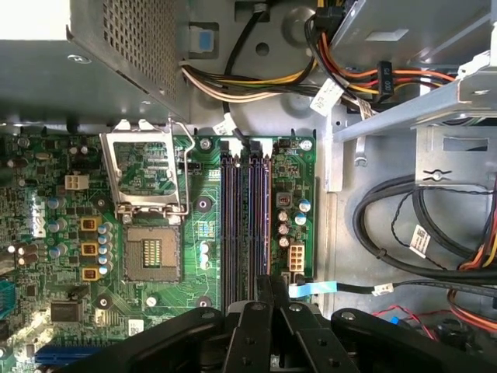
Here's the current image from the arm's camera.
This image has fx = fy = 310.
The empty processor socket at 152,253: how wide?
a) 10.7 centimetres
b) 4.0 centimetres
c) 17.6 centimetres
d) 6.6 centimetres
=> b
